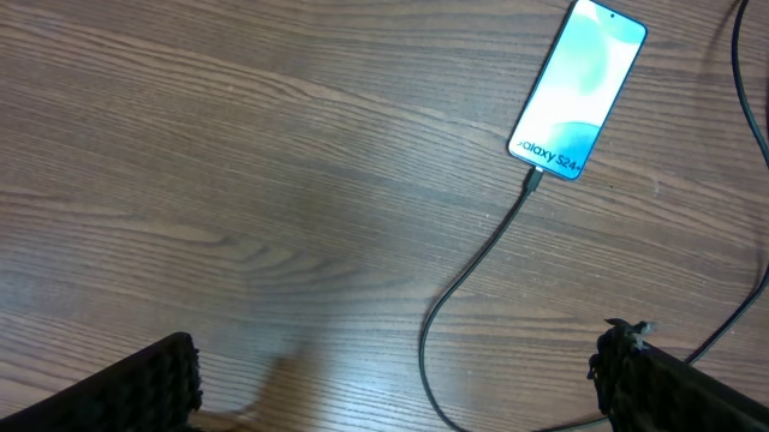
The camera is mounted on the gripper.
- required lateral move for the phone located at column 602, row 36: right
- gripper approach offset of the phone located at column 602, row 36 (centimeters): 32.5
